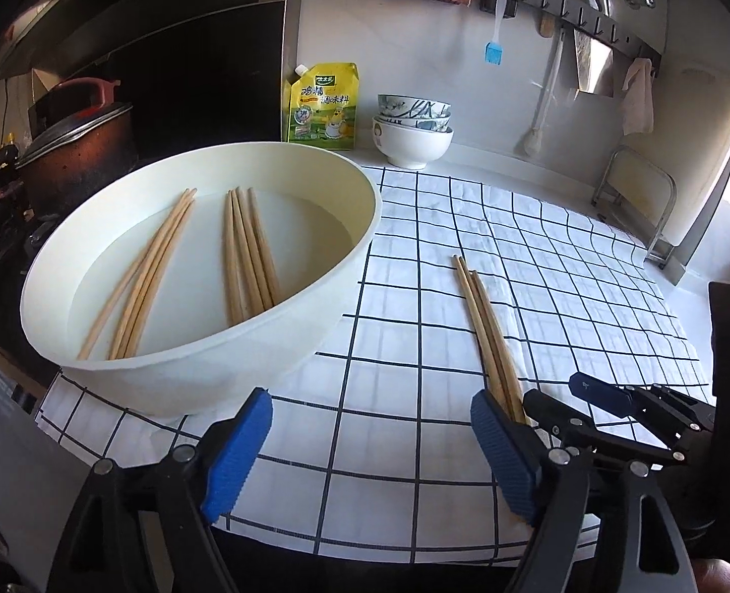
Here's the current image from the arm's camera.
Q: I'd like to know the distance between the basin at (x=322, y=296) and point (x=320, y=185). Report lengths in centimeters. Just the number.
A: 18
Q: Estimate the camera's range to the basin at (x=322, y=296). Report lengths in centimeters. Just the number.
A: 14
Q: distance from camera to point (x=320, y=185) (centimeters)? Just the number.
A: 29
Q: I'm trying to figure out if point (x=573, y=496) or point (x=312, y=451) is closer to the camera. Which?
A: point (x=573, y=496)
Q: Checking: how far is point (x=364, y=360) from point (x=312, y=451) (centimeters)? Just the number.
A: 7
